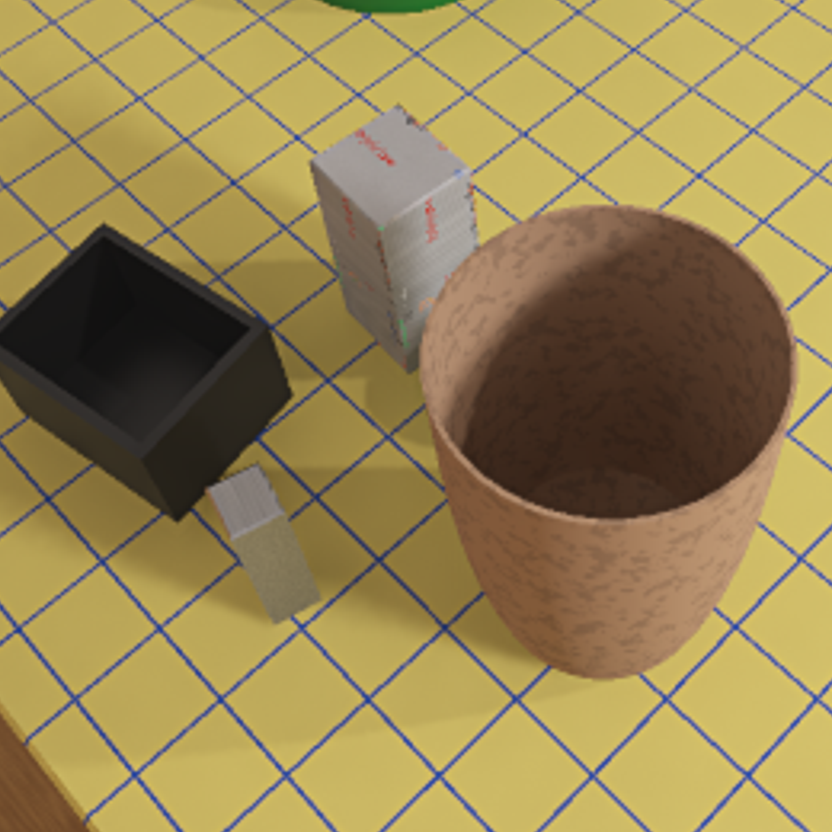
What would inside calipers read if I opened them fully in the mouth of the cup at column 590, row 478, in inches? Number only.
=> 3.1
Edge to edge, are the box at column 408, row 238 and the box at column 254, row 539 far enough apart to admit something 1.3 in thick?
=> yep
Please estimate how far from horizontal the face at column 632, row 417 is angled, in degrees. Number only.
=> 83
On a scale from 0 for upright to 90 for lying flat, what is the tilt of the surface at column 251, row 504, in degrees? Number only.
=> 89
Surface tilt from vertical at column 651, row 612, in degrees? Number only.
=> 3
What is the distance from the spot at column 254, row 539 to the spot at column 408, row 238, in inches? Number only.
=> 3.7
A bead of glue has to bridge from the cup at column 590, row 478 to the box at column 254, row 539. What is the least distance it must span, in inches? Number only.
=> 1.7
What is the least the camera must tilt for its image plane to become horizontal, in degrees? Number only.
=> 30
